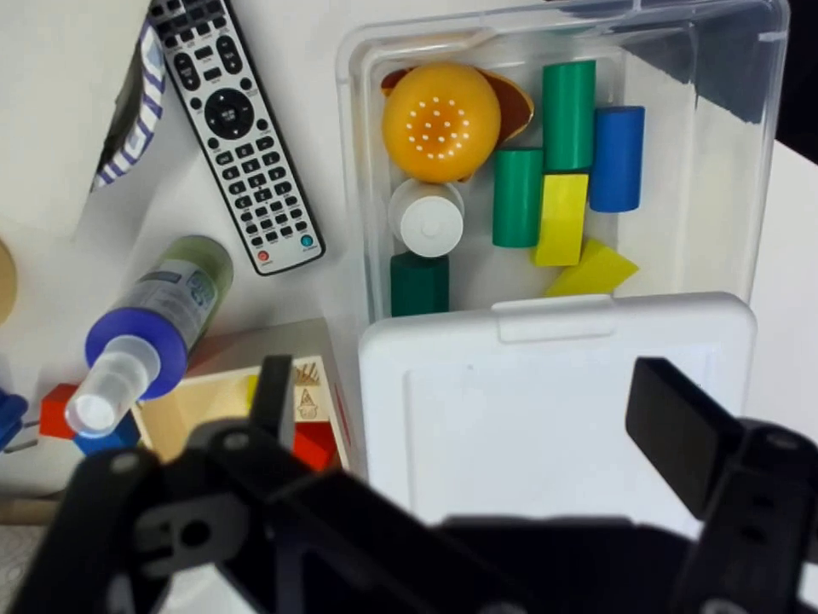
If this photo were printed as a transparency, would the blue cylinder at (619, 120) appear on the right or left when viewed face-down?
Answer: left
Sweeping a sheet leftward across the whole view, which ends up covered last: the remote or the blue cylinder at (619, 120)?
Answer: the remote
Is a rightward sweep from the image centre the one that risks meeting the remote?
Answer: no
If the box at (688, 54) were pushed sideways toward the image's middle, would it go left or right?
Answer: left
